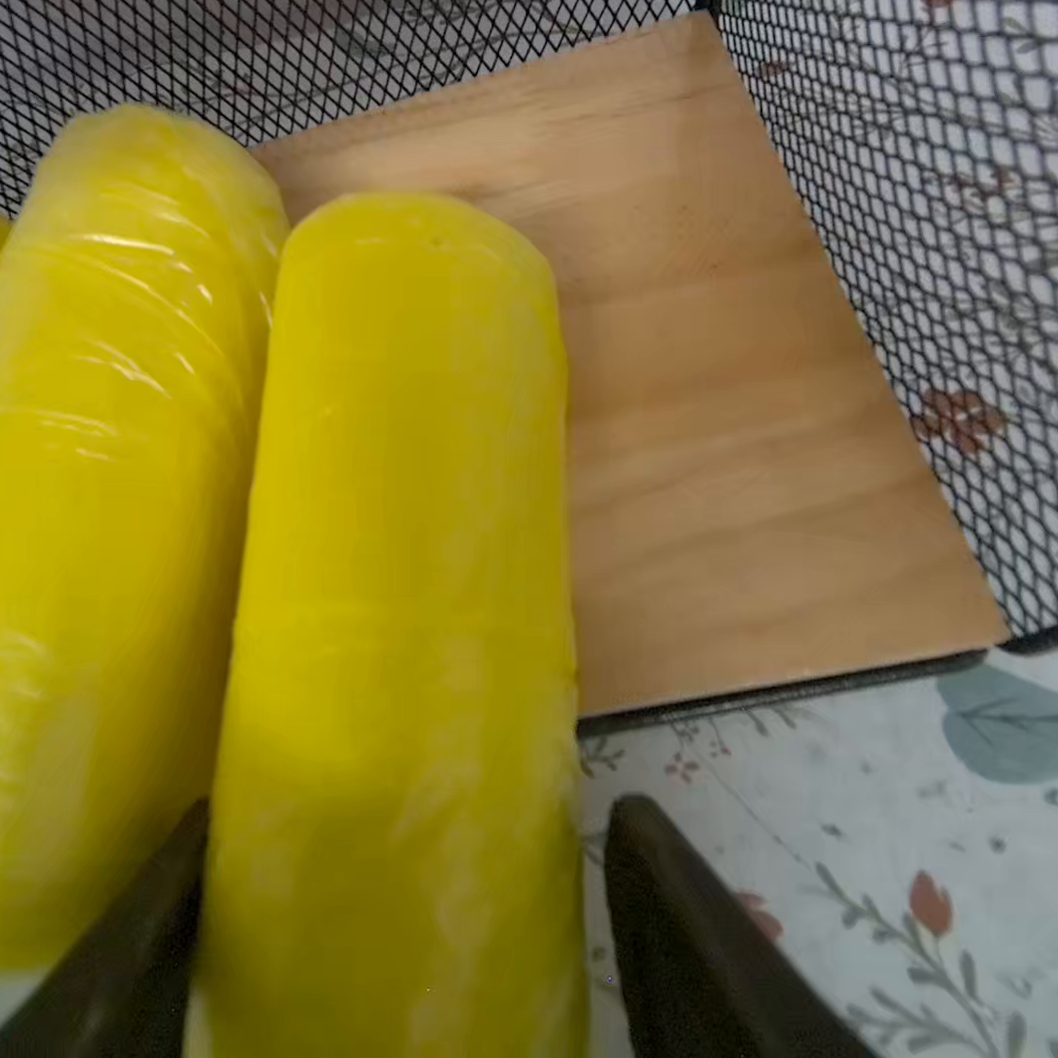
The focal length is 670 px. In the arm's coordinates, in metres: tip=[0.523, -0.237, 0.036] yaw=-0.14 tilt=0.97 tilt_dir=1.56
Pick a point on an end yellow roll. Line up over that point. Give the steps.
End yellow roll: at (406, 535)
Where the gripper would land: (437, 832)
Gap right in the image ≈ 0.002 m
Gap up in the image ≈ 0.031 m
Image right, in the arm's axes = (cos(yaw), sin(yaw)) = (cos(-0.14), sin(-0.14)) = (0.990, -0.140)
Image up, in the arm's axes = (-sin(yaw), cos(yaw)) = (0.140, 0.990)
Move = gap right × image right + gap up × image up = 0.002 × (0.990, -0.140) + 0.031 × (0.140, 0.990) = (0.006, 0.030) m
Target = tip + move = (0.523, -0.237) + (0.006, 0.030) = (0.529, -0.207) m
Length of the move = √(0.006² + 0.030²) = 0.031 m
Lined up before the move (within 0.02 m)? 0.031 ≥ 0.02, so no
